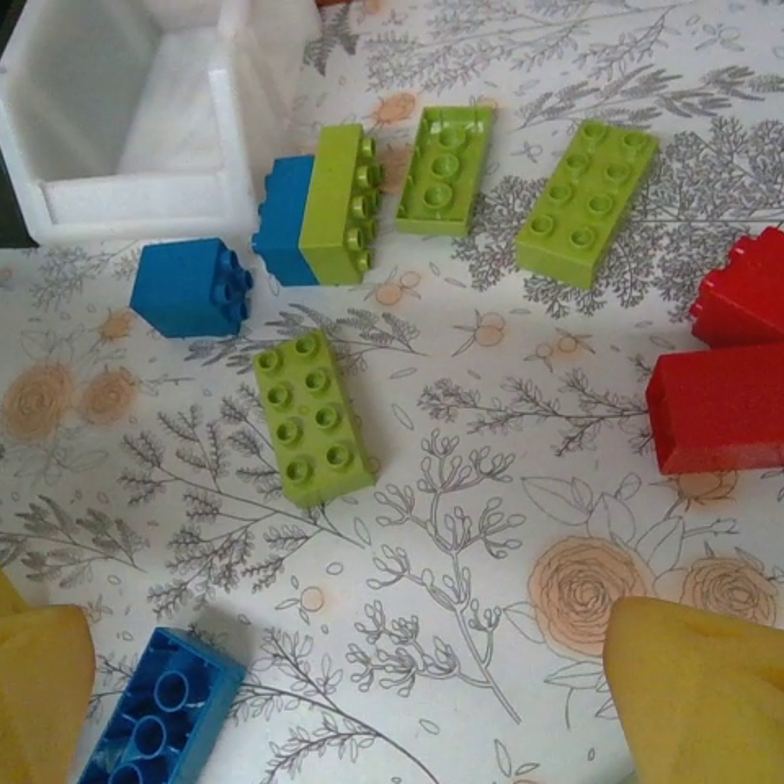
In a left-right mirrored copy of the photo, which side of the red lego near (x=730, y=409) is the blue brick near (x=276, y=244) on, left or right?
right
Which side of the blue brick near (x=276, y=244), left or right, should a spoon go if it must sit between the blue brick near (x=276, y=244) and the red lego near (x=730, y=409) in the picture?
right
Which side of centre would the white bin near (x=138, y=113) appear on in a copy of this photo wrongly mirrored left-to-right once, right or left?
right
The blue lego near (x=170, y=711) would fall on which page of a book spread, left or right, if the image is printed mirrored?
right
